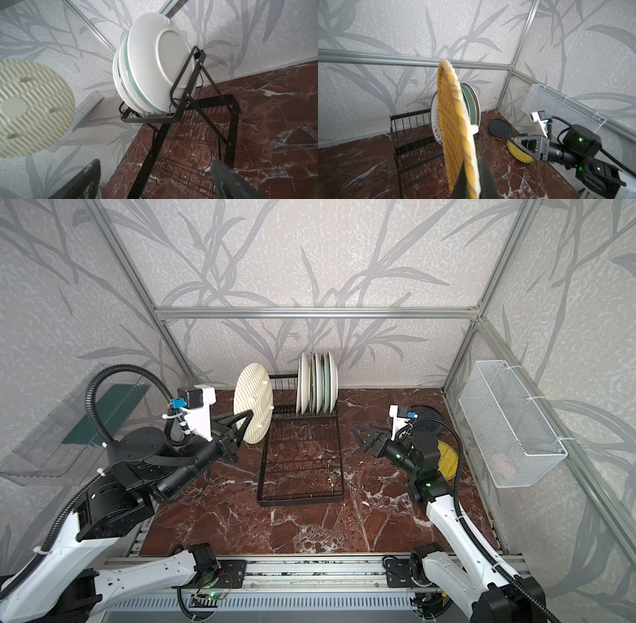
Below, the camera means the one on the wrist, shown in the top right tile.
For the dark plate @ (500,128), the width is 0.189 metres.
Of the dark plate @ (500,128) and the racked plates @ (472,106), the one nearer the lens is the racked plates.
